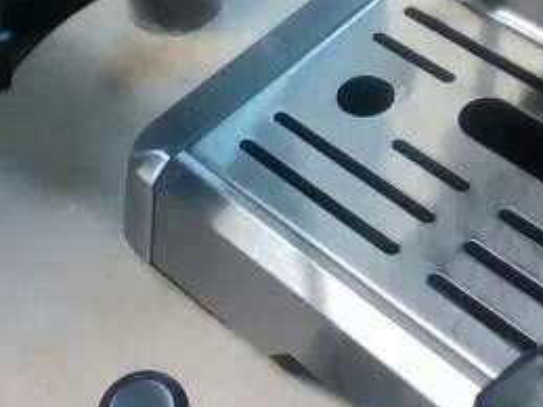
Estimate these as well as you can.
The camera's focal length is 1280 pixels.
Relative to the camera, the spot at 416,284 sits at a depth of 37.4 centimeters.
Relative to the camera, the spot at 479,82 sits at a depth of 42.0 centimeters.
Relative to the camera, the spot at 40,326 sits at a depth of 44.6 centimeters.
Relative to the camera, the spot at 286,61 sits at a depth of 43.6 centimeters.
